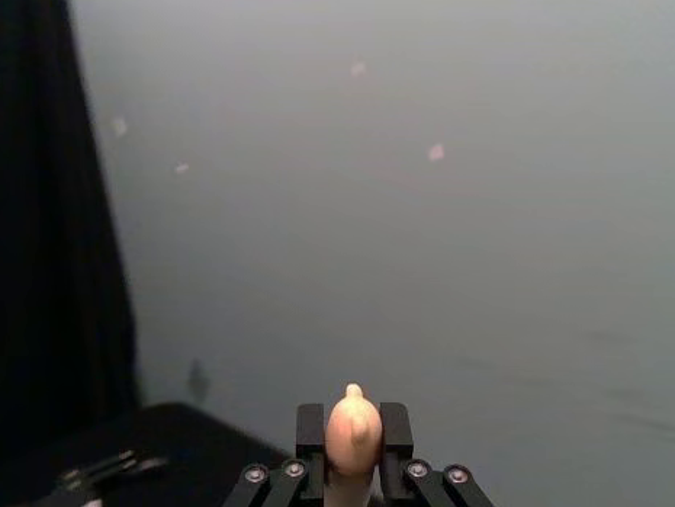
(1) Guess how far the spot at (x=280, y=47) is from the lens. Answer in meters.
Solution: 0.60 meters
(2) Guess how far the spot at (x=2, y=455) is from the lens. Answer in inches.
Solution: 36 inches
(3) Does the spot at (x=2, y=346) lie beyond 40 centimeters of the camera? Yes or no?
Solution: yes
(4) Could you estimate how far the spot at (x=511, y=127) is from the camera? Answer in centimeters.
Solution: 43 centimeters
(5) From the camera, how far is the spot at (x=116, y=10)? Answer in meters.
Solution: 0.84 meters
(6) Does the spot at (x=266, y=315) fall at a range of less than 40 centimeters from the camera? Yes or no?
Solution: no
